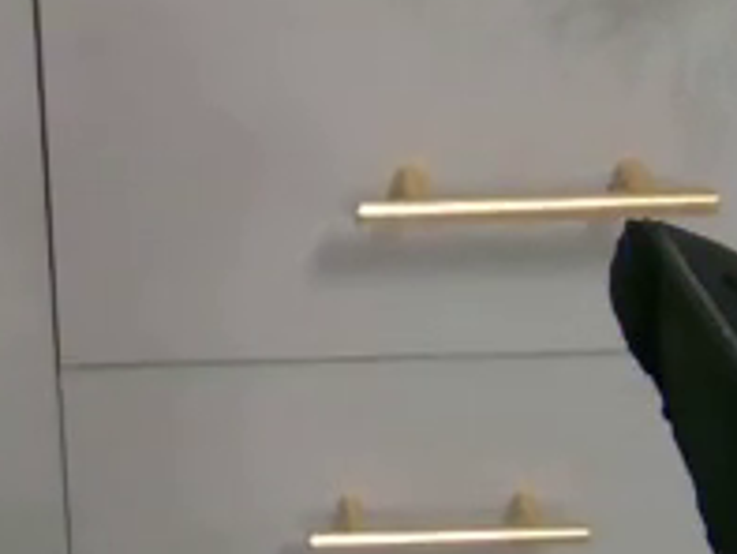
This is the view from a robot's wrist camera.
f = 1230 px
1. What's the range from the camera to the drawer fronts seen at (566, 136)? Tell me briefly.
Depth: 54 cm.
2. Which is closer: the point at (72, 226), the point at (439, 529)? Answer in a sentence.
I'd say the point at (72, 226).
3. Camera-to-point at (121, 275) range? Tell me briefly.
Estimated at 55 cm.
